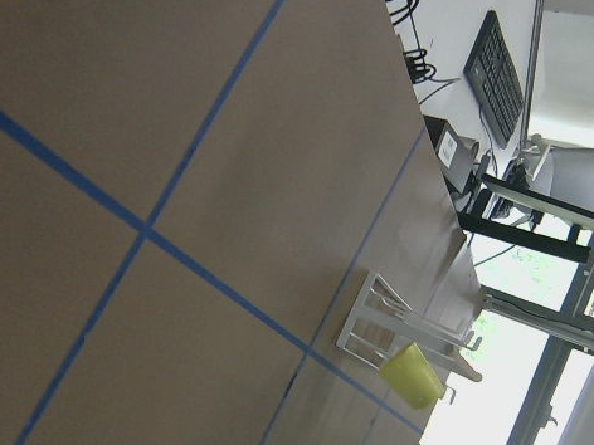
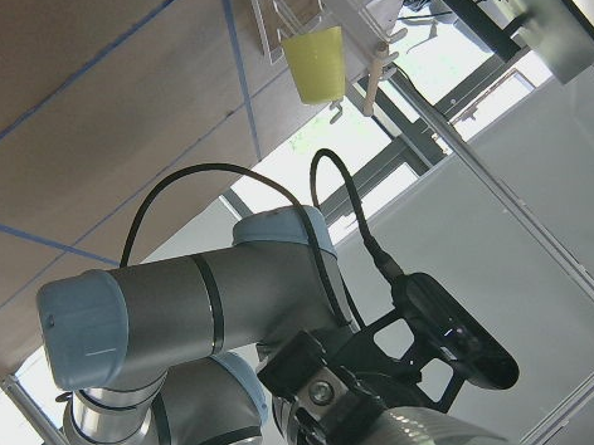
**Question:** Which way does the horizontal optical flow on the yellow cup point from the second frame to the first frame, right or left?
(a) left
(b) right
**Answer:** b

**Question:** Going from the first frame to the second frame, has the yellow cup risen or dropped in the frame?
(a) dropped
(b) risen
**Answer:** b

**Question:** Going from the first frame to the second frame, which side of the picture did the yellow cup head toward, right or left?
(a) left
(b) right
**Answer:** a

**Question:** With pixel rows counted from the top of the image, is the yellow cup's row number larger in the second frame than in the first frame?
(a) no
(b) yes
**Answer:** a

